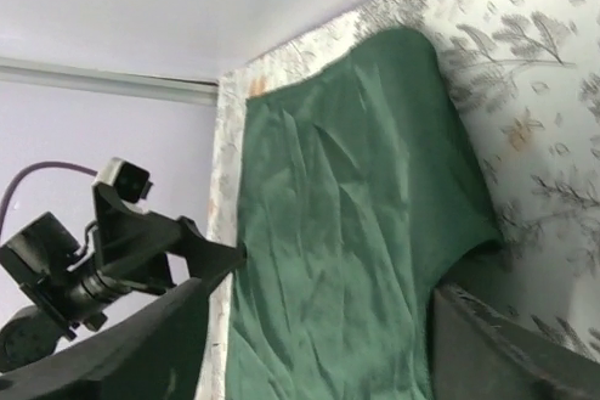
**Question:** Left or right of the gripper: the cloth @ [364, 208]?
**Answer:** I'd say right.

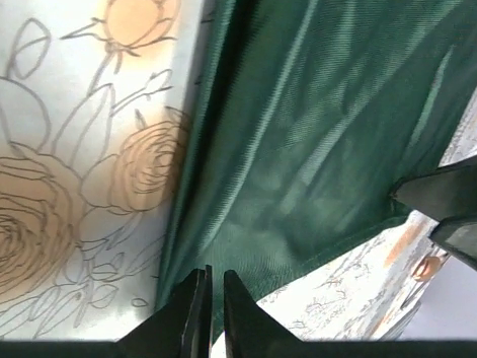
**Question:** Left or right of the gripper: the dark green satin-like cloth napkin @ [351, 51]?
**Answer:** I'd say right.

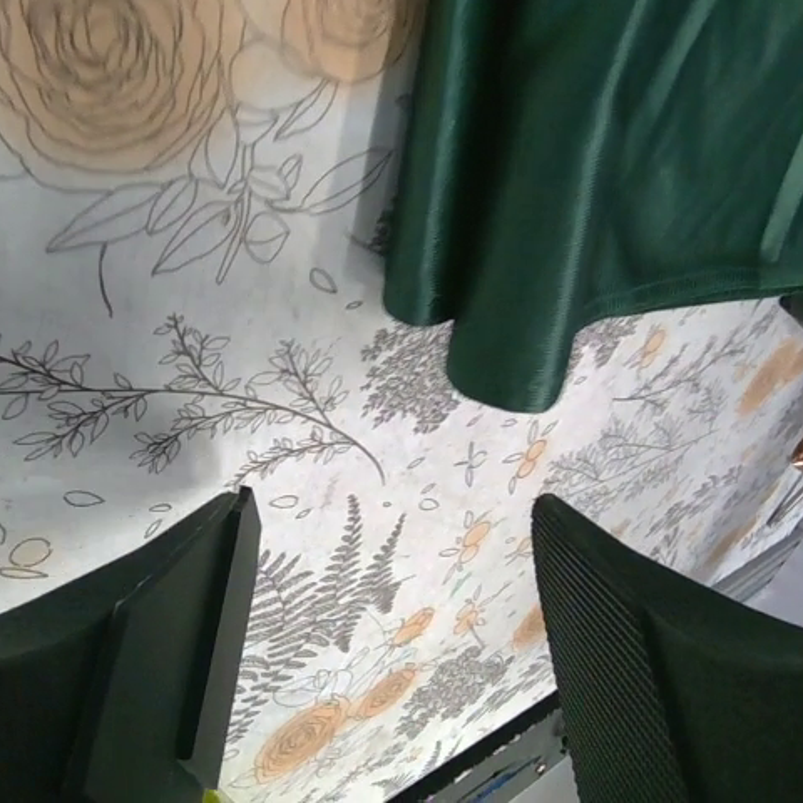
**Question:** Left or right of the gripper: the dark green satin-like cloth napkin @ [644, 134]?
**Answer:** I'd say right.

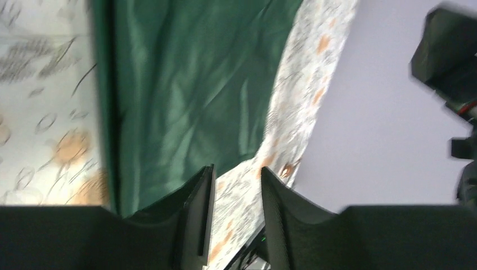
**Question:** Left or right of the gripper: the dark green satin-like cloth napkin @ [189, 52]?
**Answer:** I'd say left.

